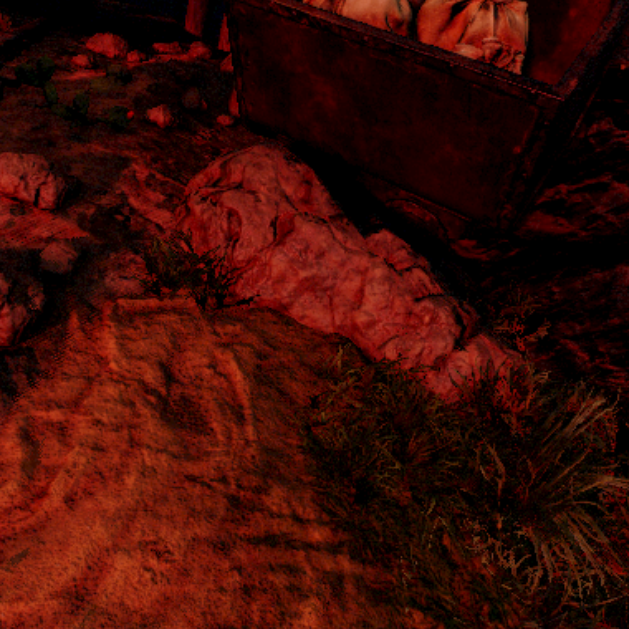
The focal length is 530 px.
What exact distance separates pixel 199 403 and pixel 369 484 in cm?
63

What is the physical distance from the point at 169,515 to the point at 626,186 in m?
2.41

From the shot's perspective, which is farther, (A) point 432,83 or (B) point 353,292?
(B) point 353,292

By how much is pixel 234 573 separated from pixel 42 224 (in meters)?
1.67

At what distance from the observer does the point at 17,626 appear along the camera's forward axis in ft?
4.22

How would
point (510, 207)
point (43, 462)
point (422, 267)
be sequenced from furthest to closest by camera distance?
point (422, 267)
point (510, 207)
point (43, 462)

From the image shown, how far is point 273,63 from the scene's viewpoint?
232cm

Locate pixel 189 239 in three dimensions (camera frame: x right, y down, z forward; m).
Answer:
(-0.57, -0.35, 2.37)

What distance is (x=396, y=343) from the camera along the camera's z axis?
2152mm

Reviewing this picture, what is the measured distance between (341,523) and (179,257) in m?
1.35

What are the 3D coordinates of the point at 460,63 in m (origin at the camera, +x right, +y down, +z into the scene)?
(0.51, -0.88, 1.82)

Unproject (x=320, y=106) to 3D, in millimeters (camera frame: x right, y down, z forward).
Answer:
(22, -949, 2351)

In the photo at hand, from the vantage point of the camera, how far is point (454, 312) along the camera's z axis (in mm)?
2182

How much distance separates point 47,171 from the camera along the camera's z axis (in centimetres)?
229

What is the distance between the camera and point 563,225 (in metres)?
2.56

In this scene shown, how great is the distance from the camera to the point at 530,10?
248 centimetres

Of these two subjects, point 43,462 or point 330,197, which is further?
point 330,197

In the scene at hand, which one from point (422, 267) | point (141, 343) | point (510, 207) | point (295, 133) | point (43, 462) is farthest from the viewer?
point (295, 133)

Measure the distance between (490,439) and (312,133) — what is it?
5.14 ft

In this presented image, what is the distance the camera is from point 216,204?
7.63ft

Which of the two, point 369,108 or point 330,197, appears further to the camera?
point 330,197

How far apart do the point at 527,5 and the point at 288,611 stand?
2.68m

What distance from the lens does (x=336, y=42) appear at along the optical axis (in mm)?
2052
